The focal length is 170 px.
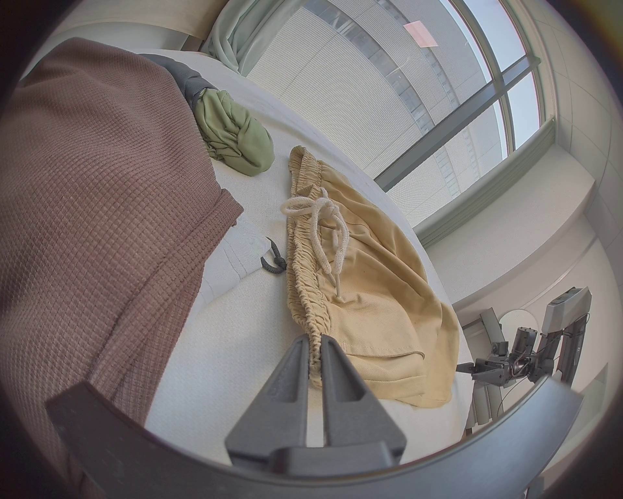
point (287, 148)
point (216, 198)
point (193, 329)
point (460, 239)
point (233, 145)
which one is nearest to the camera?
point (193, 329)

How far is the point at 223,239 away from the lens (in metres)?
0.10

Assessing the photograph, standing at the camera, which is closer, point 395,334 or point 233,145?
point 395,334

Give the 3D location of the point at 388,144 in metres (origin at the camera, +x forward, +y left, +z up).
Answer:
(1.155, -0.636, 0.855)

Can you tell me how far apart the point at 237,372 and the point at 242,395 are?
0.041 ft

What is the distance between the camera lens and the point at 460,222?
5.050ft

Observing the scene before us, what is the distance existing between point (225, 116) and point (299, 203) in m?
0.13

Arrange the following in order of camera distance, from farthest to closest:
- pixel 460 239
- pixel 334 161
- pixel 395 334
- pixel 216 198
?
pixel 460 239 → pixel 334 161 → pixel 395 334 → pixel 216 198

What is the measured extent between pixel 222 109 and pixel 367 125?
1281mm

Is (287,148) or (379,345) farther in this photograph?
(287,148)

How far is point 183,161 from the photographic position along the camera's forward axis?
0.08 m

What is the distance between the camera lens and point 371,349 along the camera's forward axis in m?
0.11

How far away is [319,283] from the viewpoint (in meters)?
0.12

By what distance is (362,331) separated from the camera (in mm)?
122

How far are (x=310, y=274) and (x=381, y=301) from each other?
0.09 metres

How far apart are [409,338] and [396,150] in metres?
1.54

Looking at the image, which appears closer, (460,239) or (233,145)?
(233,145)

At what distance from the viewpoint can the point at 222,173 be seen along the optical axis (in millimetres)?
144

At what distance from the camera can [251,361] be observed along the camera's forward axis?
80mm

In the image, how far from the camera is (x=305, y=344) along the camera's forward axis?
77 mm

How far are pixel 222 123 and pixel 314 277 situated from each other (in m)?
0.18

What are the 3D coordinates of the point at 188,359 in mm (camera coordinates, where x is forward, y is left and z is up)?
(60, 58, -52)

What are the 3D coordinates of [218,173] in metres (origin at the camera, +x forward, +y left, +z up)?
(0.140, 0.088, 0.072)
